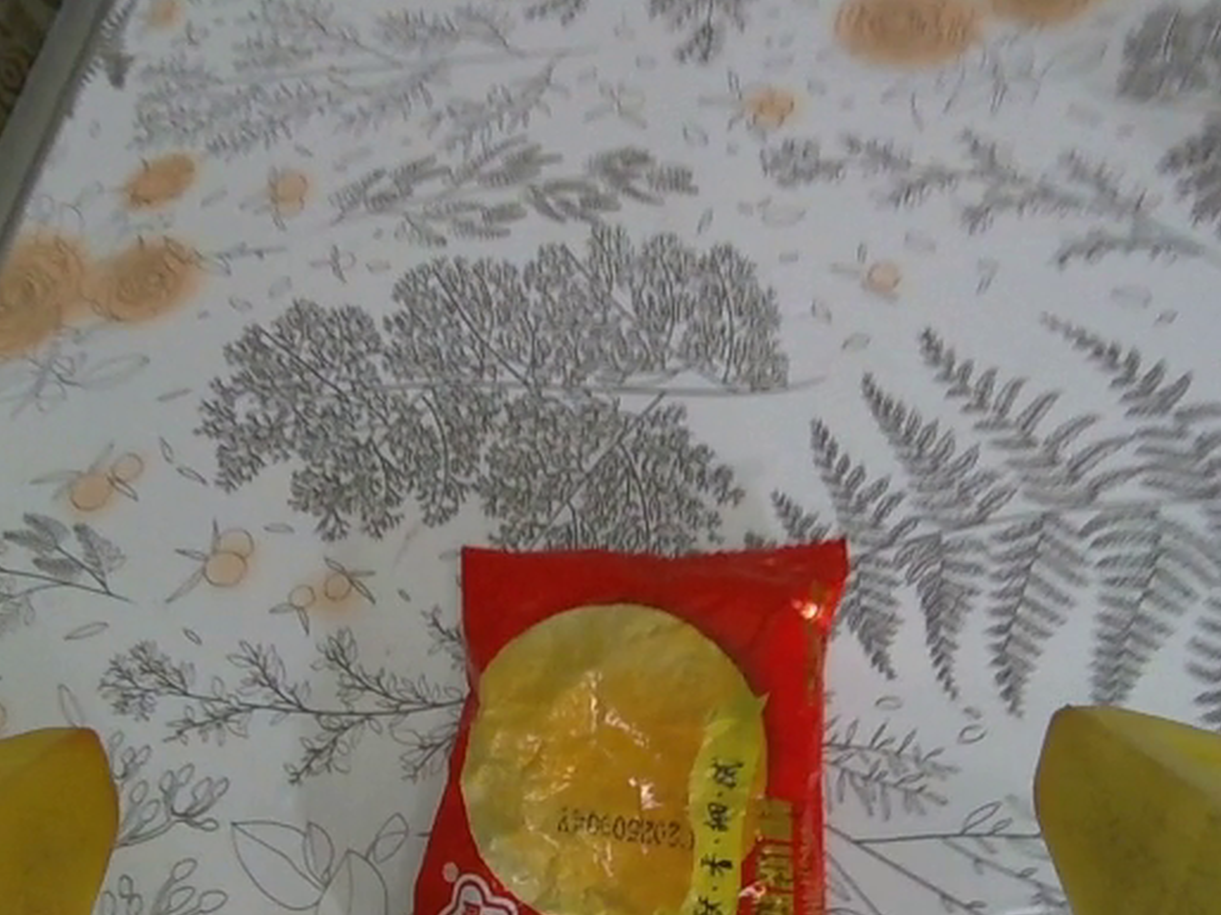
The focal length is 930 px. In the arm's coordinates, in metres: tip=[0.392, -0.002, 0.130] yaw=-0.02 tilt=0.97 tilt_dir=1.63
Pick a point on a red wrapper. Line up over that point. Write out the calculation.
Red wrapper: at (766, 604)
Where the gripper would land: (631, 848)
Error right in the image ≈ 0.030 m
Error up in the image ≈ 0.047 m
Image right, in the arm's axes = (cos(yaw), sin(yaw)) = (cos(-0.02), sin(-0.02)) = (1.000, -0.020)
Image up, in the arm's axes = (-sin(yaw), cos(yaw)) = (0.020, 1.000)
Move = error right × image right + error up × image up = 0.030 × (1.000, -0.020) + 0.047 × (0.020, 1.000) = (0.031, 0.046) m
Goal = tip + move = (0.392, -0.002) + (0.031, 0.046) = (0.423, 0.044) m
Length of the move = √(0.031² + 0.046²) = 0.055 m
Lined up before moving (within 0.02 m)? 0.055 ≥ 0.02, so no
